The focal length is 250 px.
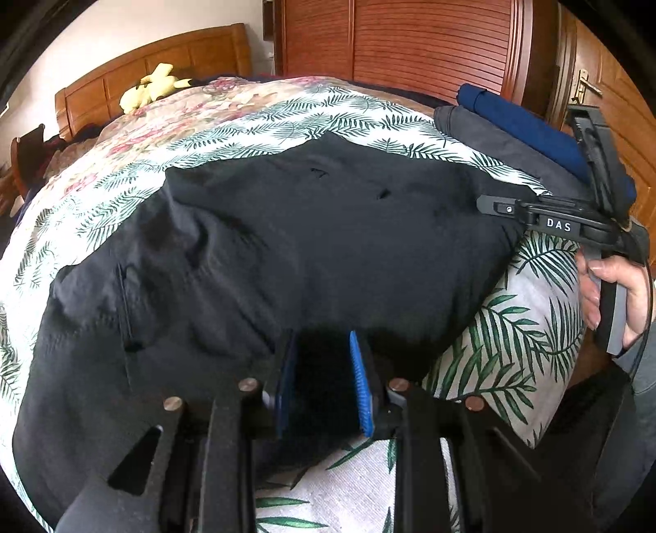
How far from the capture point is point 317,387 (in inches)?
4.74

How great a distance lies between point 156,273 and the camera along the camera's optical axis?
0.16 meters

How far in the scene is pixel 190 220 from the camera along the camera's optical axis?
7.79 inches

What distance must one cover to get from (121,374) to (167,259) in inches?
3.83

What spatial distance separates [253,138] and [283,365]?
48.0 centimetres

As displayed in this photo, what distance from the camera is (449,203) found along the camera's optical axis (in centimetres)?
20.7

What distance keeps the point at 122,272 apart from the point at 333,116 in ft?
1.66

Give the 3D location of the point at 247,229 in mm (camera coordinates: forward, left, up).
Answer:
(190, 62, 34)

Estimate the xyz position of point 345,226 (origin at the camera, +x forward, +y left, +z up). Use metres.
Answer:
(0.190, -0.015, 0.035)

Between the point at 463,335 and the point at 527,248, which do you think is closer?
the point at 463,335

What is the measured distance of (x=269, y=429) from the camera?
0.212ft

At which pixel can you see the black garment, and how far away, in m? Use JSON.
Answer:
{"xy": [286, 246], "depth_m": 0.177}

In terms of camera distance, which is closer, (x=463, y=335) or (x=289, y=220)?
(x=463, y=335)

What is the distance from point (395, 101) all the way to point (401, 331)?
2.018 feet

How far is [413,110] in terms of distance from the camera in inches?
18.69

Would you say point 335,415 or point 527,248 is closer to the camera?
point 335,415

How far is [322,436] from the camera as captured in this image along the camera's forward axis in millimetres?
109

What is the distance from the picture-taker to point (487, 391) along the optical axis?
12.2 cm
